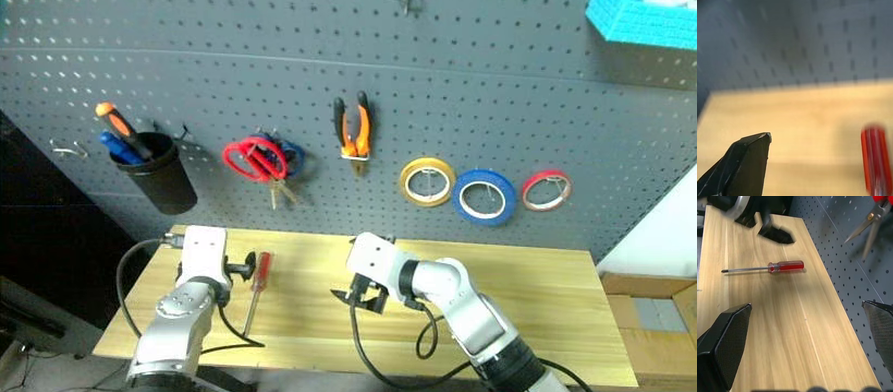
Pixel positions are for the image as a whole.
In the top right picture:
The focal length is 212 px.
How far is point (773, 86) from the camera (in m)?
0.30
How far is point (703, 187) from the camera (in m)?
0.06
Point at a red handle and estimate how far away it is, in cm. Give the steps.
Pixel: (877, 169)
Edge pixels: (864, 178), (891, 175)
Size in pixels = sqrt((891 - 864)**2 + (178 - 175)**2) = 27 px
Actual size ~ 2.3 cm
Distance from the camera = focal length * actual size / size in pixels = 212 * 2.3 / 27 = 18.1 cm
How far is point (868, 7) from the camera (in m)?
0.18
